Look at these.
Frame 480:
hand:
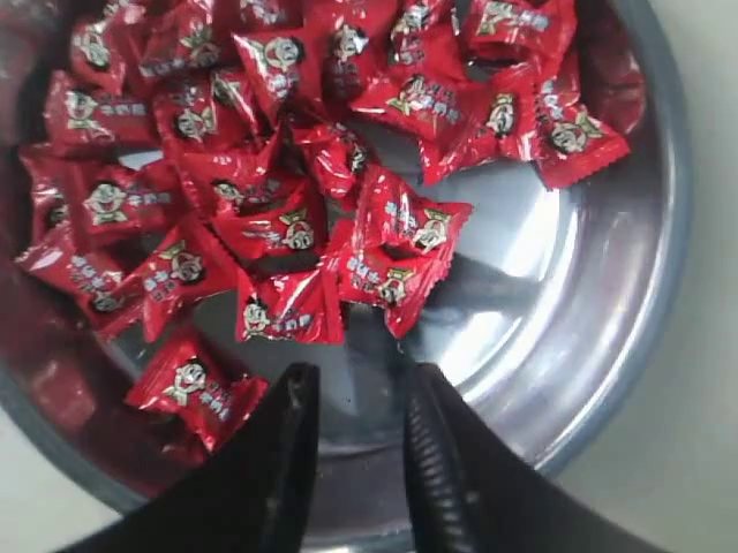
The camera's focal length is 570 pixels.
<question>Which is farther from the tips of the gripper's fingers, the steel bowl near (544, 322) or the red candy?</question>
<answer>the steel bowl</answer>
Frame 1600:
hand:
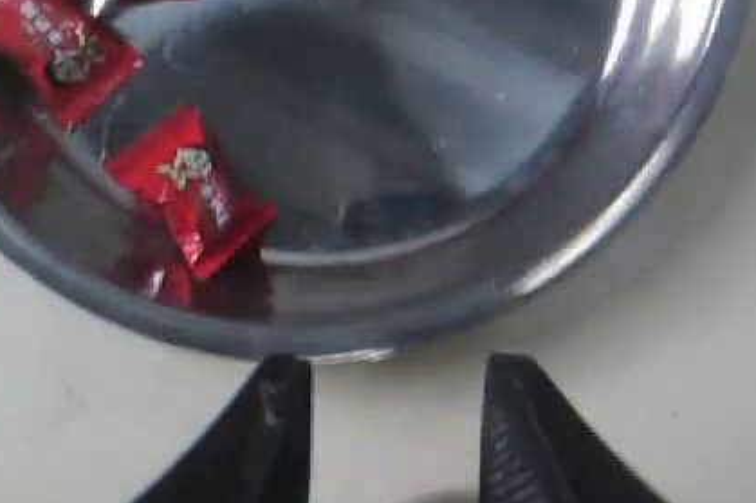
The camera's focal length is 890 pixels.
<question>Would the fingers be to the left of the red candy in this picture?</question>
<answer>no</answer>
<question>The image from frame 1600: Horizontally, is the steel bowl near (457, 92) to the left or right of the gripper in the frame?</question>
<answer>right</answer>
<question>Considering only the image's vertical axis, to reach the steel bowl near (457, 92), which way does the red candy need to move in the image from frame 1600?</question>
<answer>up</answer>
